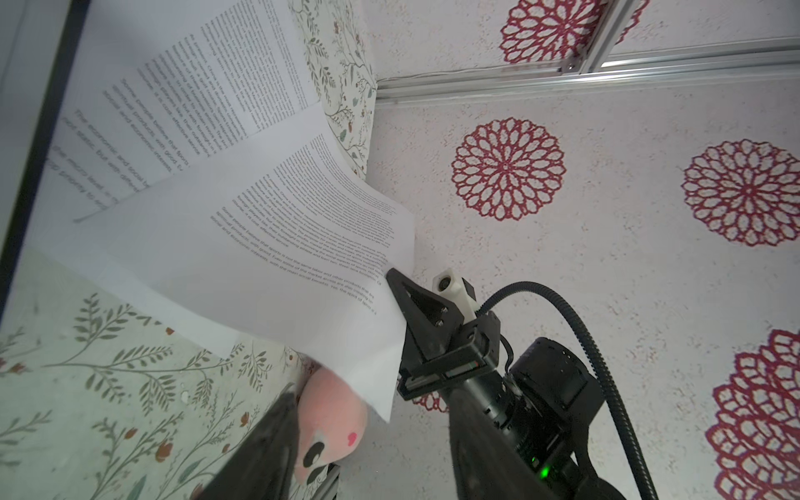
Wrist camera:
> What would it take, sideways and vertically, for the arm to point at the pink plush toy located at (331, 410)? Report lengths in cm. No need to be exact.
5 centimeters left and 21 centimeters down in the tool frame.
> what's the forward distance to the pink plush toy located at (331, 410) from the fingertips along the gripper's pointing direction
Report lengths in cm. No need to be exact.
Roughly 14 centimeters.
